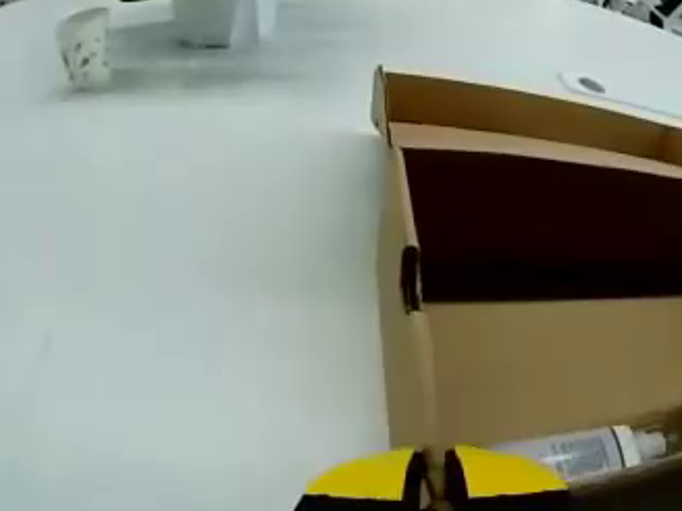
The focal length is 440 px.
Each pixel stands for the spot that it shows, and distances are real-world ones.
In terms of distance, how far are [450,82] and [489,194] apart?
0.153m

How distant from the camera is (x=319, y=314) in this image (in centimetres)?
24.7

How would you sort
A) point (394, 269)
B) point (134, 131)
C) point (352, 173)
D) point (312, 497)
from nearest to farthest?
point (312, 497), point (394, 269), point (352, 173), point (134, 131)

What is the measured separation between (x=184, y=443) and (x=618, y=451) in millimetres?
208

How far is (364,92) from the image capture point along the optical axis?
0.416m

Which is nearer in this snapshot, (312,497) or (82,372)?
(312,497)

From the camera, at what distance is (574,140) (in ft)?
1.128

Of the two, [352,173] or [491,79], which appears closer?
[352,173]

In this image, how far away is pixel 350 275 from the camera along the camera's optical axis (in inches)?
10.46

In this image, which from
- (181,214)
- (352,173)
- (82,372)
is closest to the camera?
(82,372)

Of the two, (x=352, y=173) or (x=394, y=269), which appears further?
(x=352, y=173)

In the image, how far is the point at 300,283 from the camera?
0.261 m

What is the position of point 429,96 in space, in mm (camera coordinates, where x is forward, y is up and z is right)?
(331, 128, 67)

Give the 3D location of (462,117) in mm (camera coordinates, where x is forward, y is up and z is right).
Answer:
(339, 114, 96)

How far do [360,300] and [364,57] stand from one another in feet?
1.108

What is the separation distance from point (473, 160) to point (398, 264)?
7.1cm

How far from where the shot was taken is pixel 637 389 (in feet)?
0.674

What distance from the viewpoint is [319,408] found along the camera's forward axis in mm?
211

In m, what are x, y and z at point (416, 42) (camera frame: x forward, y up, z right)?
(0.518, 0.277, 0.088)

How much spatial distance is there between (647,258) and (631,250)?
0.068 feet

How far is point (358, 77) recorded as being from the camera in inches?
17.17

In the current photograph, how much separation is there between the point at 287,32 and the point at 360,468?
55.2 centimetres

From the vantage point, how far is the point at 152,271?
0.868ft
